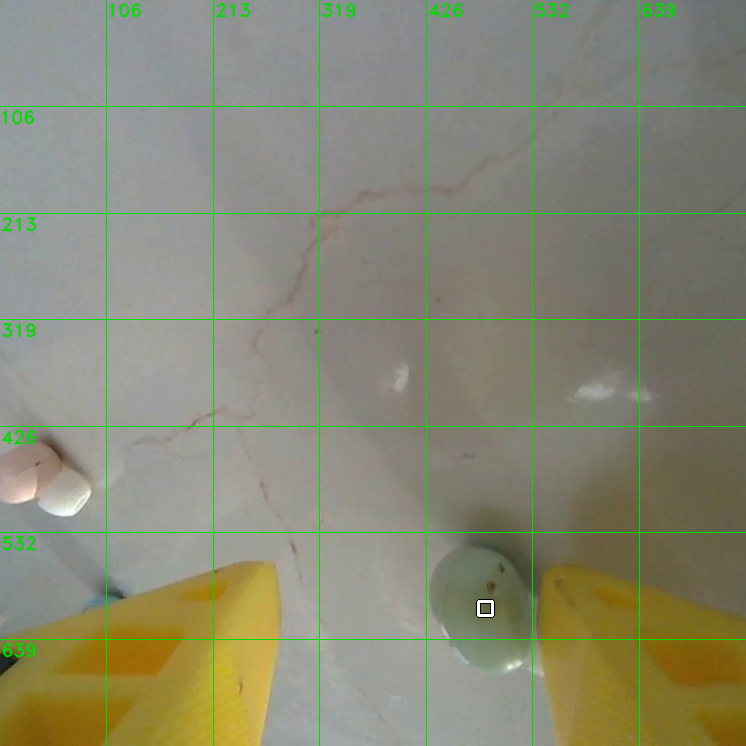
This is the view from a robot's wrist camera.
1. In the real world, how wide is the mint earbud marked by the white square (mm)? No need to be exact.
16
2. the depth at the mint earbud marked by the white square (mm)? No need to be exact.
96
